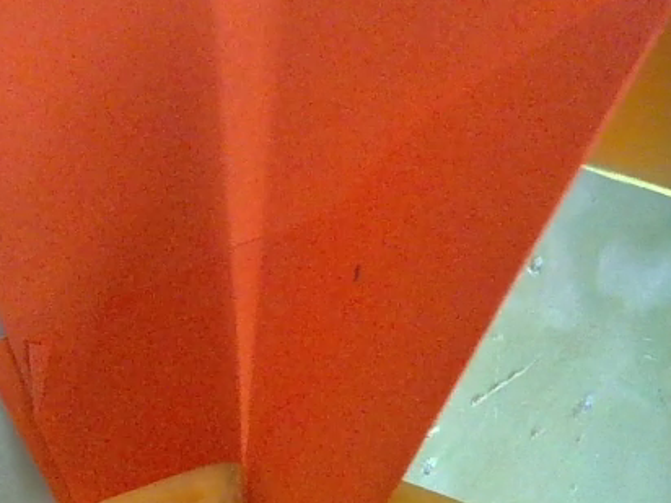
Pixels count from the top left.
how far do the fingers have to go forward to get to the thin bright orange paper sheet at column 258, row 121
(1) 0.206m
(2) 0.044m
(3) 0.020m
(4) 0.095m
(3)
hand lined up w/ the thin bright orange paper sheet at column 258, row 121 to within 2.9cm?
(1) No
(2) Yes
(1)
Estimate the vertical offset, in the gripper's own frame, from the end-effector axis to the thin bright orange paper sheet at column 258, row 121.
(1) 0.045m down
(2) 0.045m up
(2)
